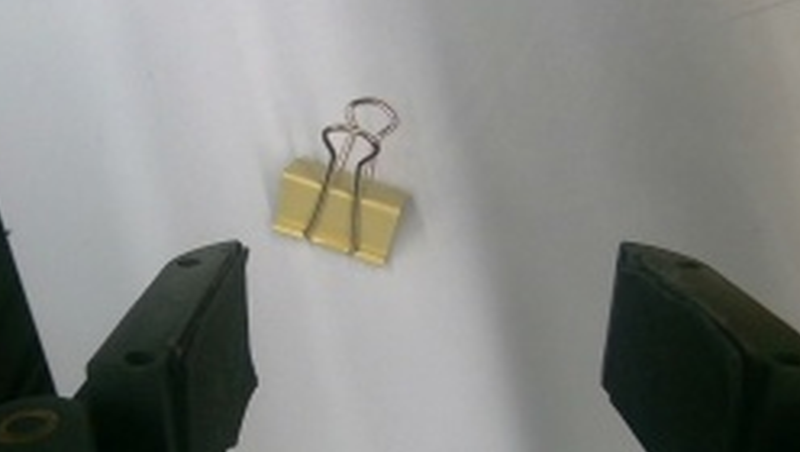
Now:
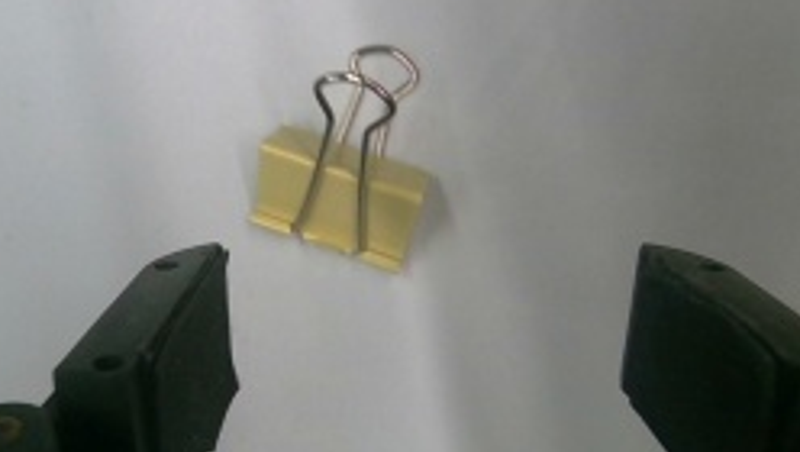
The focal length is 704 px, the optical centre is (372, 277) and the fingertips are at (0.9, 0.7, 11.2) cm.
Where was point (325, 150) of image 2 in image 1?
[329, 176]
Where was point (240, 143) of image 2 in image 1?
[265, 170]
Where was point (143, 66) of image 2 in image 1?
[191, 112]
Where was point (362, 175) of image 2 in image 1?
[356, 195]
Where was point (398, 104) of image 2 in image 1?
[382, 143]
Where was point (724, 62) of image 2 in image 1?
[624, 111]
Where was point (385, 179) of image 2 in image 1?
[373, 197]
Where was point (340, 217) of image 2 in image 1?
[339, 226]
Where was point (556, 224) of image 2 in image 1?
[503, 229]
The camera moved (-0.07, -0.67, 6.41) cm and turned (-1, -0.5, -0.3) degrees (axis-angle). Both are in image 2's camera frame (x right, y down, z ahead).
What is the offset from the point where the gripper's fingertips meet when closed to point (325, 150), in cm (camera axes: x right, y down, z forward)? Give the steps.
Match in image 1: (329, 176)
Lens distortion: small, but the shift is too small to rely on once the turn is undone
Depth ≈ 17.7 cm
Right of the camera = (x - centre x) · depth / focal length = (325 - 372) · 17.7 / 704 = -1.2 cm
Down from the camera = (y - centre y) · depth / focal length = (150 - 277) · 17.7 / 704 = -3.2 cm
Offset = (right, down, depth) - fingertips = (-1.2, -3.2, 17.7) - (0.9, 0.7, 11.2) = (-2.1, -3.9, 6.5) cm
Between the fingers? no
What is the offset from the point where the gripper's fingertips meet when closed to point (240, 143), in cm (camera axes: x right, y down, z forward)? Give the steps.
Match in image 1: (265, 170)
Lens distortion: small
Corrected for the turn = (265, 170) rotated by (1, 0.5, 0.3) degrees = (272, 157)
Parallax in x = 272 - 240 = 32 px
Pixels from centre = 272 - 372 = -100 px
Depth = (focal length · move right - pixels from centre · move ahead) / parallax = (704 · (-0.07) - (-100) · 6.41) / 32 = (-49.28 - (-641)) / 32 = 591.72 / 32 = 18.5 cm
Right of the camera = (x - centre x) · depth / focal length = (240 - 372) · 18.5 / 704 = -3.5 cm
Down from the camera = (y - centre y) · depth / focal length = (143 - 277) · 18.5 / 704 = -3.5 cm
Offset = (right, down, depth) - fingertips = (-3.5, -3.5, 18.5) - (0.9, 0.7, 11.2) = (-4.4, -4.2, 7.3) cm
Between the fingers? no
